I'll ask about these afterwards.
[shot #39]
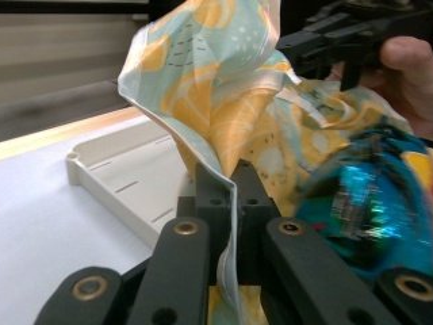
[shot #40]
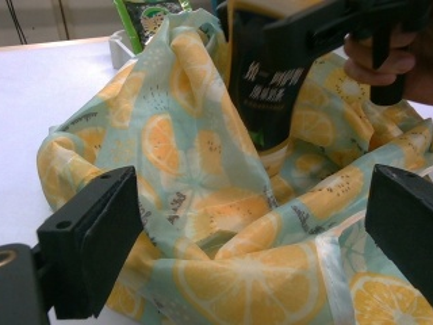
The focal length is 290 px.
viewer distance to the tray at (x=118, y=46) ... 35.3 centimeters.
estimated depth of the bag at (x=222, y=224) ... 13.9 centimeters.
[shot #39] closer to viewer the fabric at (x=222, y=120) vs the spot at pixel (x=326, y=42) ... The fabric at (x=222, y=120).
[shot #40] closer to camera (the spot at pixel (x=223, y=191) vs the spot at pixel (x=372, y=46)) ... The spot at pixel (x=223, y=191).
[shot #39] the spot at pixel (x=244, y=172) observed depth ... 10.1 centimeters.
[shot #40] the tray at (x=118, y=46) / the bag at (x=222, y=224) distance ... 29.7 centimeters.
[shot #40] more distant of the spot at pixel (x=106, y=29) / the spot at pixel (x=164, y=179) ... The spot at pixel (x=106, y=29).
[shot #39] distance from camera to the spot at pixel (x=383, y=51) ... 21.1 centimeters.
